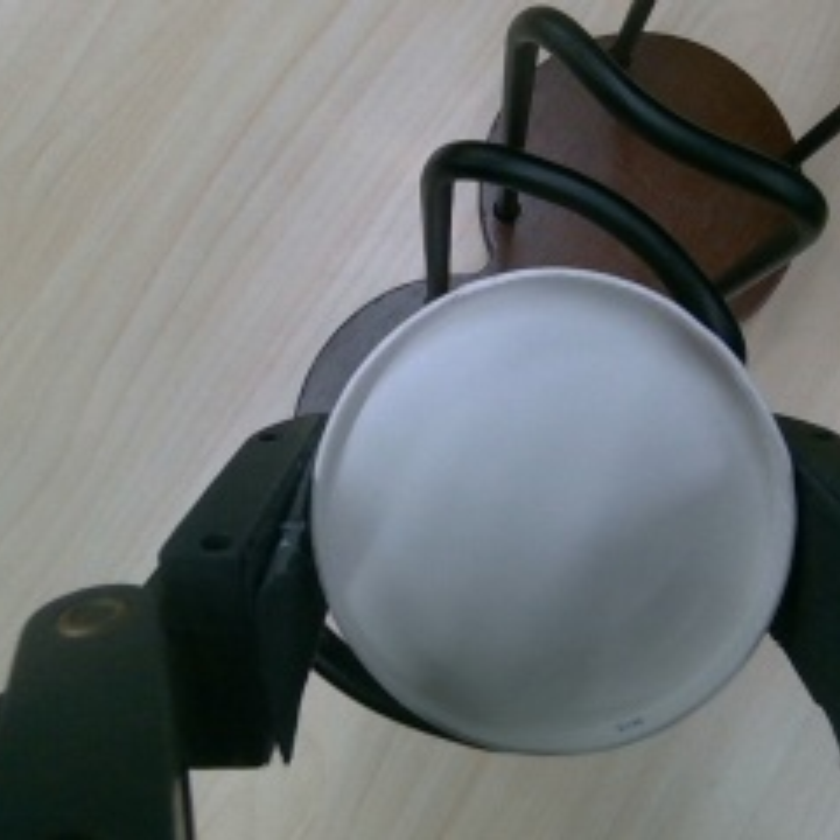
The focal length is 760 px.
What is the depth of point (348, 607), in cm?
8.3
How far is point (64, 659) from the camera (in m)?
0.06
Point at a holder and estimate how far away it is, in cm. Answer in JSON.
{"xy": [652, 120], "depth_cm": 12.8}
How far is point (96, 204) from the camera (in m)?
0.25
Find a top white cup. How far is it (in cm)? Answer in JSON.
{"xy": [554, 502], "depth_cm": 8.3}
